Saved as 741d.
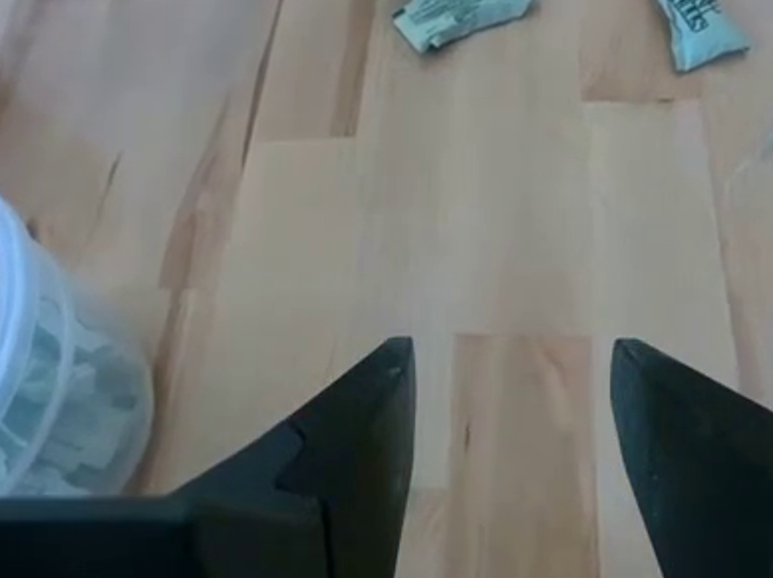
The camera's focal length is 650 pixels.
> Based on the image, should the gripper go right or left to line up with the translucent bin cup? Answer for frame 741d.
left
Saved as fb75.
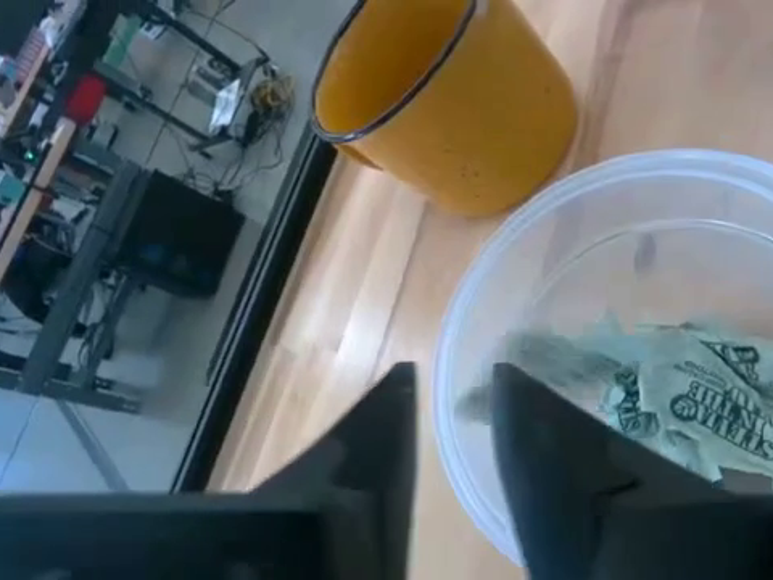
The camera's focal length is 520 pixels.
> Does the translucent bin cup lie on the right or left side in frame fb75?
right
